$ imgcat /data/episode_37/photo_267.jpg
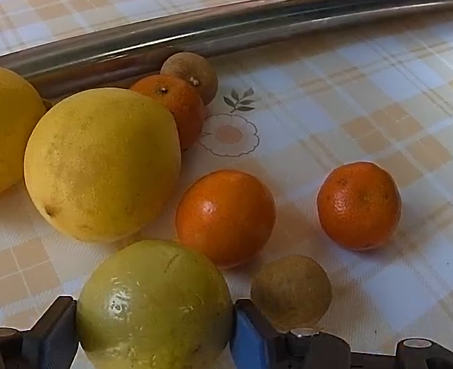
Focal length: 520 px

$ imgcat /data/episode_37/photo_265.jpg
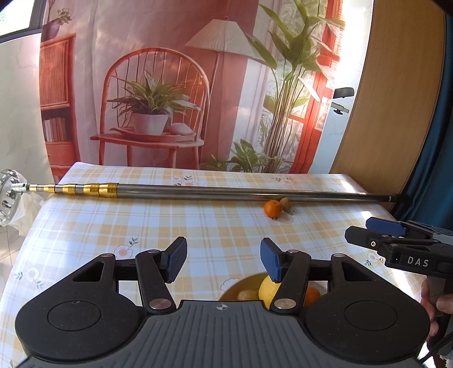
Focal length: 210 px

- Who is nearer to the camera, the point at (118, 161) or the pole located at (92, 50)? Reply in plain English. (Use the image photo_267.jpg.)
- The point at (118, 161) is the nearer one.
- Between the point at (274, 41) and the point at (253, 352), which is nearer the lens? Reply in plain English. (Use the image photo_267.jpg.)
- Going with the point at (253, 352).
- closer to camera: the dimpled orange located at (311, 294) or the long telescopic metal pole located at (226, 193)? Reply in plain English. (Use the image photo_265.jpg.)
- Should be the dimpled orange.
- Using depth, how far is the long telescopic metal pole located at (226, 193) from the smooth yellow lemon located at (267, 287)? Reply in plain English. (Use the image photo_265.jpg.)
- Roughly 238 millimeters.
